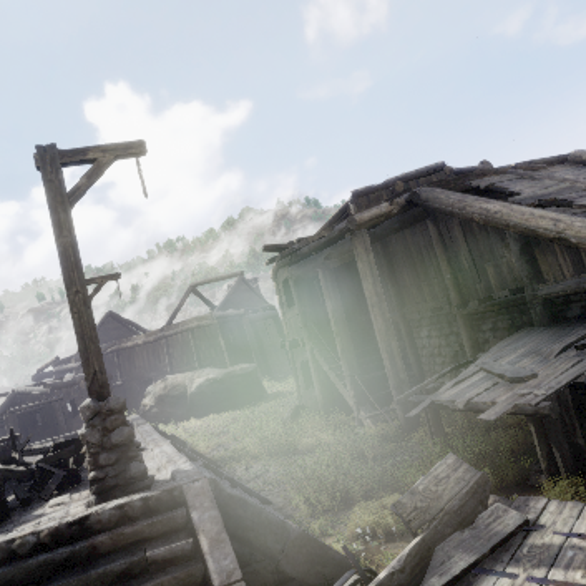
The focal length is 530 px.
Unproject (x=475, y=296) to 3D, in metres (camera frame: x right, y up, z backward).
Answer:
(4.20, -0.07, -13.18)

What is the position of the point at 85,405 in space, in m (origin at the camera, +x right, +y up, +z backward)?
(-2.65, -1.44, -6.50)

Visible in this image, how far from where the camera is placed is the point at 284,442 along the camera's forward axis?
15489 millimetres

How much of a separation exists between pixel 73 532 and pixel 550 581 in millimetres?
4504

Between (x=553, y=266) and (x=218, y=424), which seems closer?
(x=553, y=266)

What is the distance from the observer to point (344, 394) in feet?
51.1

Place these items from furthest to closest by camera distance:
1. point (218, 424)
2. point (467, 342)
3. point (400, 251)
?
point (218, 424), point (400, 251), point (467, 342)

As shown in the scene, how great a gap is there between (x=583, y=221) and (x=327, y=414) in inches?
340

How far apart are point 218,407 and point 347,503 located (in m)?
18.3

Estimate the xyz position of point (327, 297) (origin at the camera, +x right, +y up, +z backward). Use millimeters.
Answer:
(905, -134, -15252)

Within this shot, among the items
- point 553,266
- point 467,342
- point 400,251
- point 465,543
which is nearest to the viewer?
point 465,543

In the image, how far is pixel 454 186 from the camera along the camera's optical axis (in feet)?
46.3

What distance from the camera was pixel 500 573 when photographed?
15.5 ft

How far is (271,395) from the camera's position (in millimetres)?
27795

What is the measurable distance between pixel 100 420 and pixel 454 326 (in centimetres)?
995

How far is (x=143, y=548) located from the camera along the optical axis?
5.64 meters

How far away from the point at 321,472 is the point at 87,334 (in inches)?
194

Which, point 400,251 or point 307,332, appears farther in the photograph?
point 307,332

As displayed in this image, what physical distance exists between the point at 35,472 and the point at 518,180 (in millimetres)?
12730

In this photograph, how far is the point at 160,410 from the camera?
26.7 m

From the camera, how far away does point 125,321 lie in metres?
45.7

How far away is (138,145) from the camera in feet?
24.4
